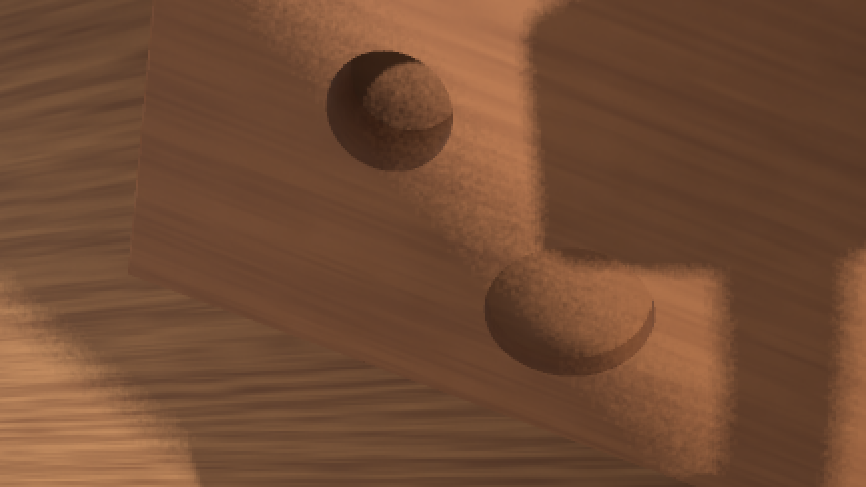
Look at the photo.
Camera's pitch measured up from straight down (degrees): 35 deg
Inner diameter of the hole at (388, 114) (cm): 1.8 cm
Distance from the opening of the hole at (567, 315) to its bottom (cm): 0.4 cm
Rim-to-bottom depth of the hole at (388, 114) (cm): 1.4 cm
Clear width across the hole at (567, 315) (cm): 2.6 cm
